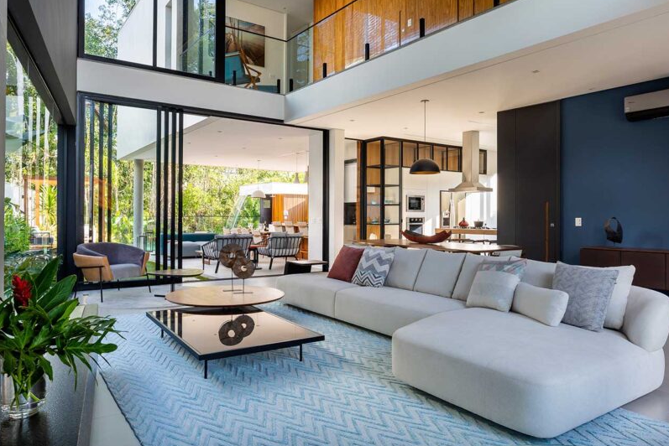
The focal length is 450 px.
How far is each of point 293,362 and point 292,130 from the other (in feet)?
20.8

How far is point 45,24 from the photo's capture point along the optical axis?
9.81 ft

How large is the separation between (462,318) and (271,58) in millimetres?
6898

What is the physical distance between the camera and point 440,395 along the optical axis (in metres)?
2.68

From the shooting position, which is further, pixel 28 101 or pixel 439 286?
pixel 439 286

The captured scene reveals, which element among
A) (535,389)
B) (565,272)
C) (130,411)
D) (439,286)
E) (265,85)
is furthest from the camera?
(265,85)

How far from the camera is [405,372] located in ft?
9.54

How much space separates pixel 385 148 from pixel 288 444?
8.38m

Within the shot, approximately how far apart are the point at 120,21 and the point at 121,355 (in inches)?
212

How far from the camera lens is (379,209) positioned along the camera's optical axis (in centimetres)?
1011

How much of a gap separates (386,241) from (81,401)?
17.4ft

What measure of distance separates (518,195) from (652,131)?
1983mm

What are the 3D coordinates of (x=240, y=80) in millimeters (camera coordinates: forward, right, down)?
(8157, -1686, -2553)

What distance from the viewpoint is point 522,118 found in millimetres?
7047

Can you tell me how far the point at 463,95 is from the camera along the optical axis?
6.35 metres

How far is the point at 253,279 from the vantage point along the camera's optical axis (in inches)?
318

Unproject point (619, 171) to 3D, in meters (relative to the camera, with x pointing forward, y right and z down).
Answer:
(5.95, 3.75, -0.68)

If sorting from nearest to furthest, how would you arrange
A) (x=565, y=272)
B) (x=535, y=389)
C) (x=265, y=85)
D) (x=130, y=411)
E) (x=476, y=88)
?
1. (x=535, y=389)
2. (x=130, y=411)
3. (x=565, y=272)
4. (x=476, y=88)
5. (x=265, y=85)

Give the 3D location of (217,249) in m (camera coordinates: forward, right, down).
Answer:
(8.55, -2.19, 0.50)

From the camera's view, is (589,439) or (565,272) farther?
(565,272)

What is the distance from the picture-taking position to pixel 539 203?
6.85 metres

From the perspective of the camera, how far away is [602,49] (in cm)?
459

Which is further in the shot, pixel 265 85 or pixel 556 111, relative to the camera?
pixel 265 85
